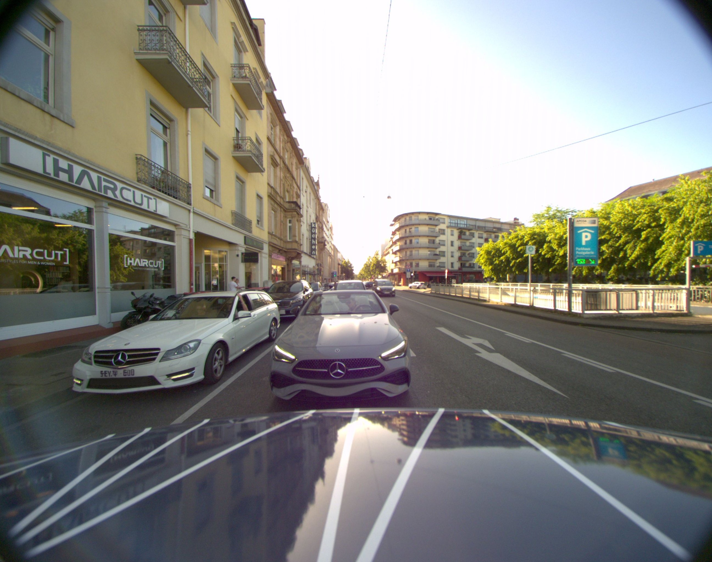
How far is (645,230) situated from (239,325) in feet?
85.7

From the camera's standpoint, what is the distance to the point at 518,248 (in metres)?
29.4

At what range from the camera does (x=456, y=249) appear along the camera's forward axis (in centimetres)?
6543

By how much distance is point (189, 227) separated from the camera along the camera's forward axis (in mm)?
10021

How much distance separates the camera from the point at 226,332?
4.47 meters

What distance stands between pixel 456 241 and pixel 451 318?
59.9m

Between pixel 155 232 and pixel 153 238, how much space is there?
1.52 meters

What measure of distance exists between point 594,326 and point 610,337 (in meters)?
1.09

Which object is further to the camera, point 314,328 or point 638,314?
point 638,314

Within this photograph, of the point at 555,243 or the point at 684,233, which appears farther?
the point at 555,243

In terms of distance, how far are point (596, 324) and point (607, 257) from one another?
16.2 meters

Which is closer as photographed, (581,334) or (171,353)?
(171,353)

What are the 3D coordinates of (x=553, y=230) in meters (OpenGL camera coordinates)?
(20.76, 5.60, -26.39)

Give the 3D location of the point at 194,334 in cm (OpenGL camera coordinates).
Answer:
(-266, -83, -408)

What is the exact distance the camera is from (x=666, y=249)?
49.6 feet

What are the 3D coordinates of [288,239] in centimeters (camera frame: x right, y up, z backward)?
(-663, 420, -2390)

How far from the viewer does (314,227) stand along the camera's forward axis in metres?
36.1

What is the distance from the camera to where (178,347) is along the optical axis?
3649 millimetres

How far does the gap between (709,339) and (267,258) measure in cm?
2069

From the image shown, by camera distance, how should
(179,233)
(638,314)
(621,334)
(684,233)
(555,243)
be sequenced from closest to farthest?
(621,334) → (179,233) → (638,314) → (684,233) → (555,243)

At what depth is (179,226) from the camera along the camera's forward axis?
9502 millimetres

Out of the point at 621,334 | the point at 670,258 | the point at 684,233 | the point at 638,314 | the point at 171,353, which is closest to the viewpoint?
the point at 171,353

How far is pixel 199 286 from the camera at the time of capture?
13.4m
